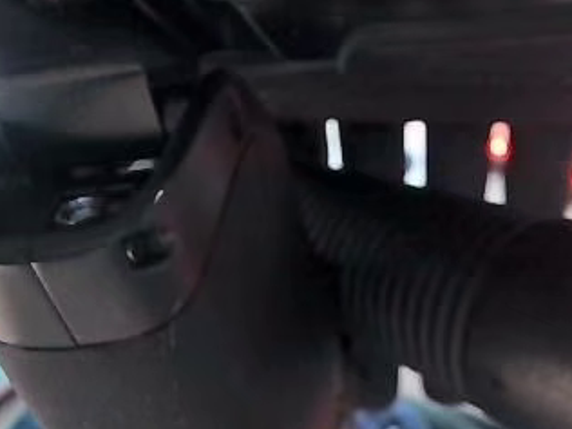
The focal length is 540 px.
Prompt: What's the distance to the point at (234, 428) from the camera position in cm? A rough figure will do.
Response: About 6 cm

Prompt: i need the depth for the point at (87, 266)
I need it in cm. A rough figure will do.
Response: About 5 cm

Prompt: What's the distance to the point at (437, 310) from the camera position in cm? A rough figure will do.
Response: About 7 cm

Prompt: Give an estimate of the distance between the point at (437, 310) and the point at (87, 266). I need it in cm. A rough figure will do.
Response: About 4 cm

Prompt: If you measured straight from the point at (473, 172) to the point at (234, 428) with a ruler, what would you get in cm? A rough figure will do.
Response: About 7 cm

